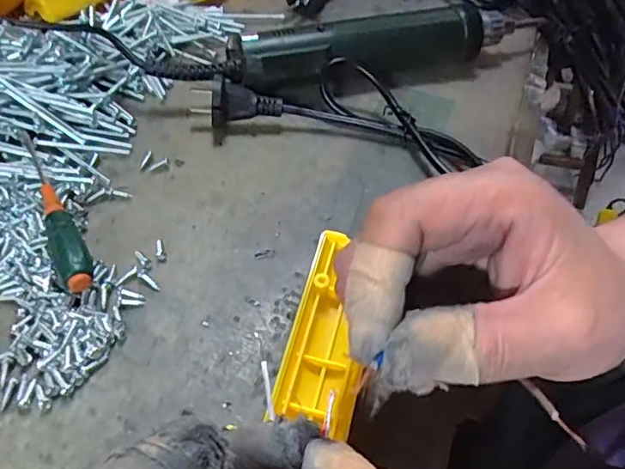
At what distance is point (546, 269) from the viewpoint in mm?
161

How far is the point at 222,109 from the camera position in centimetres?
35.3

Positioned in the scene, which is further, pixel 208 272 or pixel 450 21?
pixel 450 21

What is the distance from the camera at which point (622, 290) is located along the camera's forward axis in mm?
175

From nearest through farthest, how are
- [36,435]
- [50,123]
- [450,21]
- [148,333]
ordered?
[36,435] → [148,333] → [50,123] → [450,21]

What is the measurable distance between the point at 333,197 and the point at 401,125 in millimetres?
74

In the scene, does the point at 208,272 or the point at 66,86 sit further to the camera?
the point at 66,86

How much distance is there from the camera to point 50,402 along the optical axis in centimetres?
24.3

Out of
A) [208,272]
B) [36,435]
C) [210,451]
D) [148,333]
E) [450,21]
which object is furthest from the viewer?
[450,21]

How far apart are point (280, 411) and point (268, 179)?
16.0 cm

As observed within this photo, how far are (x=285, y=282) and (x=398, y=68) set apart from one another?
207 millimetres

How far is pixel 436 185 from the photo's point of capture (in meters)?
0.155

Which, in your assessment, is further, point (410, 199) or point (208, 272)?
point (208, 272)

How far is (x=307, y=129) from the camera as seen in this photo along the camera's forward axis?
373 mm

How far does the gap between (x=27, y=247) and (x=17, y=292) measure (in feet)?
0.091

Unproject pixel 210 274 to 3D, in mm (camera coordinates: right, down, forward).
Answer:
(-55, 21, 295)

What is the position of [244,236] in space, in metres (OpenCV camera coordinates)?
(-0.039, 0.001, 0.312)

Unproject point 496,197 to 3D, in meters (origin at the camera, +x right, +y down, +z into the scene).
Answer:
(0.053, -0.010, 0.157)

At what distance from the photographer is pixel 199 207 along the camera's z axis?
0.326 metres

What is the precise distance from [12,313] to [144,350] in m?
0.071

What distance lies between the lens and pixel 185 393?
0.824 feet

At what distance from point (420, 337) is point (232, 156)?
9.49 inches

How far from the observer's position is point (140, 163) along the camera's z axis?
34.6 centimetres
